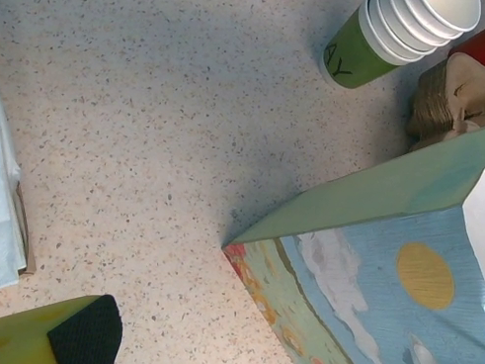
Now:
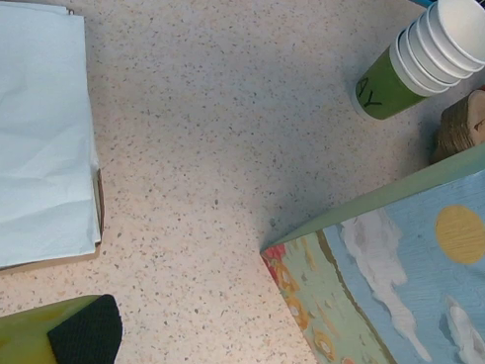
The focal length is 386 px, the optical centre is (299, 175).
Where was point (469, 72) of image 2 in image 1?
[446, 39]
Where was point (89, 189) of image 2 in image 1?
[6, 208]
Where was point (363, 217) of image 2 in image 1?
[320, 234]
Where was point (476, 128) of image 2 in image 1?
[455, 93]
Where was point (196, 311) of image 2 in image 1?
[153, 318]
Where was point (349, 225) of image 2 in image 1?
[306, 239]
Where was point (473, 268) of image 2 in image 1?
[438, 314]
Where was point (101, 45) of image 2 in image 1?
[15, 21]
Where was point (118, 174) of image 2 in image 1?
[51, 176]
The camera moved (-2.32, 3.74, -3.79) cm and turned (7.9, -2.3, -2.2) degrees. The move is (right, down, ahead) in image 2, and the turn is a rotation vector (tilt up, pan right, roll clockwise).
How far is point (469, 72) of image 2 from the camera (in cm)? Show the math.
Match in image 1: (446, 39)
Lens distortion: small
Without the rotation = (446, 39) rotated by (-7.9, 2.3, 2.2) degrees = (462, 101)
Parallax in y = 101 - 72 = 29 px
Pixels from centre = 101 - 175 = -74 px
Depth = (focal length × move down - pixels from centre × move ahead) / parallax = (386 × 3.74 - (-74) × (-3.79)) / 29 = (1443.64 - 280.46) / 29 = 1163.18 / 29 = 40.1 cm
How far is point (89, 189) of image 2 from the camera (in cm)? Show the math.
Match in image 1: (6, 208)
Lens distortion: small
Without the rotation = (6, 208) rotated by (-7.9, 2.3, 2.2) degrees = (22, 250)
Parallax in x = 22 - 89 = -67 px
Pixels from centre = 22 - 299 = -277 px
Depth = (focal length × move right - pixels from centre × move ahead) / parallax = (386 × (-2.32) - (-277) × (-3.79)) / (-67) = (-895.52 - 1049.83) / (-67) = -1945.35 / (-67) = 29.0 cm
